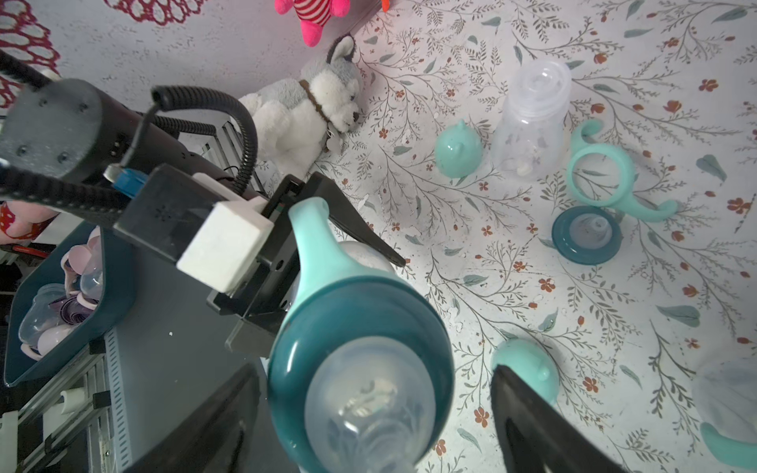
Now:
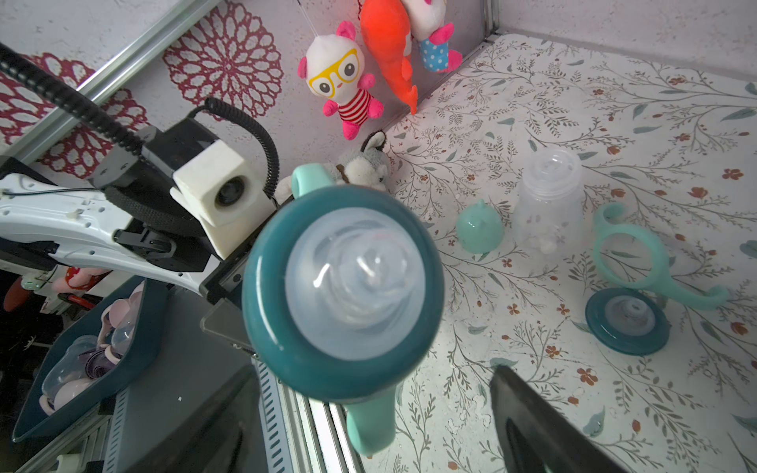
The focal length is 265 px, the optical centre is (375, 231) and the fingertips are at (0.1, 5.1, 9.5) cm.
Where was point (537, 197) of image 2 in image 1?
[521, 118]
